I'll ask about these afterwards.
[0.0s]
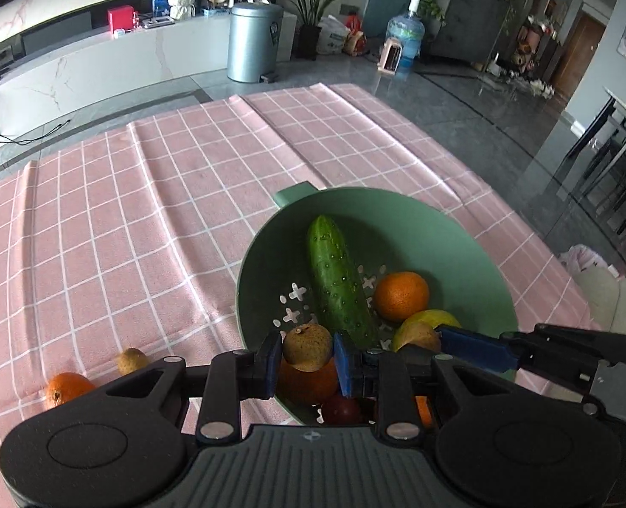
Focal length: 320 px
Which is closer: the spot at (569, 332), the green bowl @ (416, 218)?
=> The spot at (569, 332).
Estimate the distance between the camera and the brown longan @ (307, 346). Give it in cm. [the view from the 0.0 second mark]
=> Around 14.3 centimetres.
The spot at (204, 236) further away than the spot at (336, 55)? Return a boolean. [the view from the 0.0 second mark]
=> false
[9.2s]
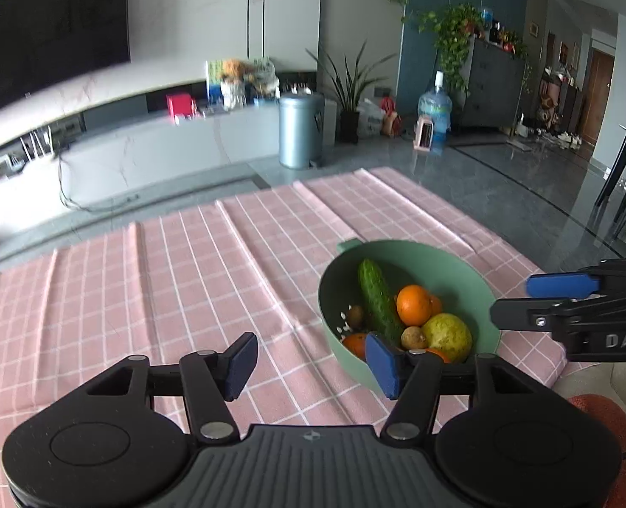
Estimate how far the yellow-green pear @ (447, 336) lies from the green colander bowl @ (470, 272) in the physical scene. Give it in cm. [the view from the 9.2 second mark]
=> Straight line: 9.5 centimetres.
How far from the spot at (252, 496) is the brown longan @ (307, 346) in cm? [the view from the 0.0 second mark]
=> It comes to 10.3 centimetres.
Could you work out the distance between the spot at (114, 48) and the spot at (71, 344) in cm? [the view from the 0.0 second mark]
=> That's roughly 146.5 centimetres.
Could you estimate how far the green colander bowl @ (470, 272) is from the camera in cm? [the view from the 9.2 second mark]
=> Approximately 34.1 centimetres.
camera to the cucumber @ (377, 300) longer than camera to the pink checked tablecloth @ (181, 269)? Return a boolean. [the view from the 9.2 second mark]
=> false
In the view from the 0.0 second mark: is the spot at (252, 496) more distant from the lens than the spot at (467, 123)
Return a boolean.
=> false
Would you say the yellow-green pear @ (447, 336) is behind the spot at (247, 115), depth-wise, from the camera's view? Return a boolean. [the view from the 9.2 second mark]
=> false
